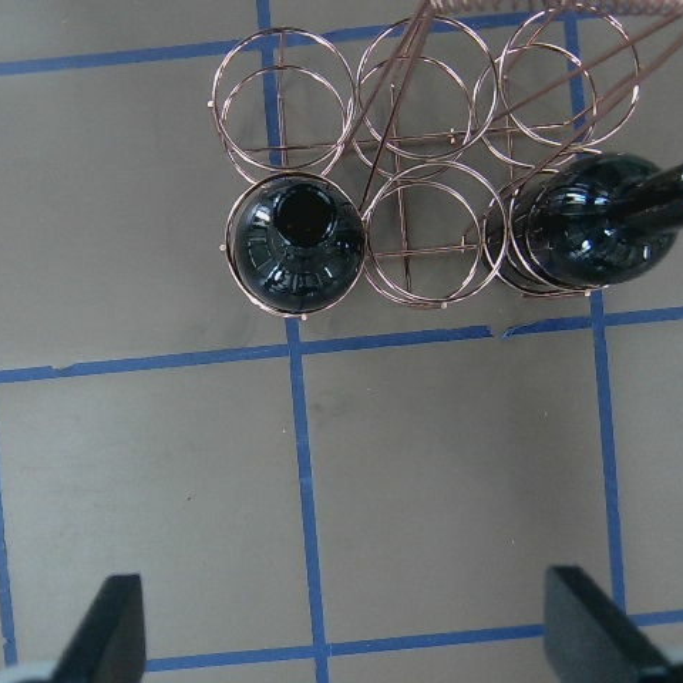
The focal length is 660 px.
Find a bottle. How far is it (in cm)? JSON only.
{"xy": [298, 235], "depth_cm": 25.8}
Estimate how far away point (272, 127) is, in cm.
51.1
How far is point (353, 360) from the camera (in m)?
0.515
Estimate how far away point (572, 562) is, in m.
0.518
